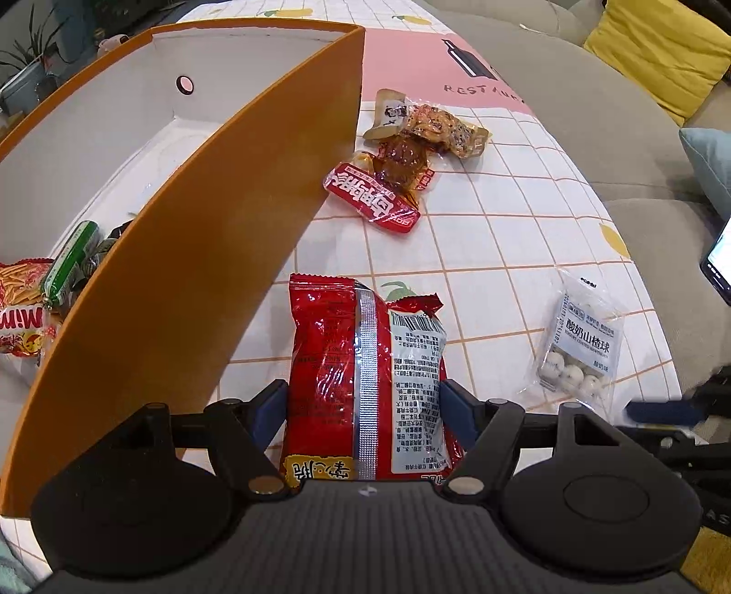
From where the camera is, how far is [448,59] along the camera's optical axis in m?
0.403

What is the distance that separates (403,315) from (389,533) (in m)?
0.118

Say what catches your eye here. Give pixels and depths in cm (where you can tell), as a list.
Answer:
- orange box [219, 237]: 12.8 cm
- red noodle snack bag [20, 310]
- yellow cushion [659, 50]
- yellow nut pack [438, 128]: 26.3 cm
- grey sofa [617, 119]: 41.1 cm
- green sausage stick [69, 260]

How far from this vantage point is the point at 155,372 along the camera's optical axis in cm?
11.2

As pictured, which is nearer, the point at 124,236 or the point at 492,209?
the point at 124,236

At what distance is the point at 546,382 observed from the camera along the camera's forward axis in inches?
7.63

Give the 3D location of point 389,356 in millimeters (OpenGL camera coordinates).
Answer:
(10, -22, -146)

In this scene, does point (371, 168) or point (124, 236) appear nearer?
point (124, 236)

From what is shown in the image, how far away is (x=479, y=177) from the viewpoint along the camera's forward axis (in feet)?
0.896

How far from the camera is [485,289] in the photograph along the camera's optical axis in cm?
22.1

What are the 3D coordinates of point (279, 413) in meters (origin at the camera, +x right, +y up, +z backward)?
(-0.034, -0.042, -0.127)

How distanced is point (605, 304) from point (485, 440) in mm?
223

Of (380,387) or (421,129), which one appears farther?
(421,129)

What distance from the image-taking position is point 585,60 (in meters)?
0.563

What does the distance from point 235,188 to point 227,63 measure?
7.70 inches

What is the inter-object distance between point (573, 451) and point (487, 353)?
0.140 metres

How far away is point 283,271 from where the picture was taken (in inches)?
8.43

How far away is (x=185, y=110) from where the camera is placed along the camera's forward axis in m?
0.271
